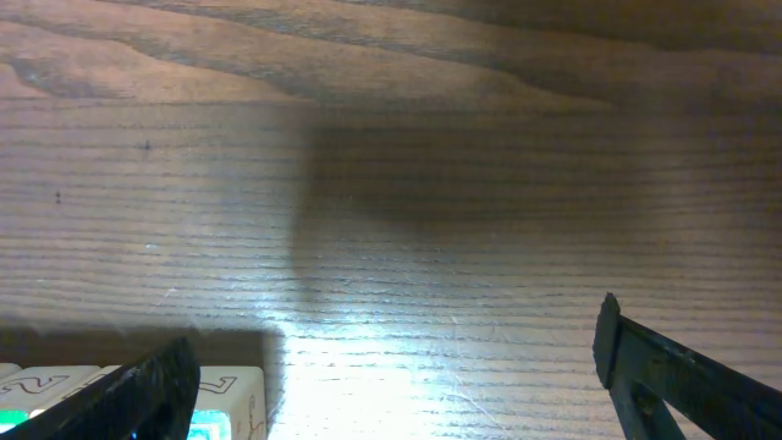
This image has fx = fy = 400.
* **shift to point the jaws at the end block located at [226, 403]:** 5 centimetres to the left; 3 centimetres down.
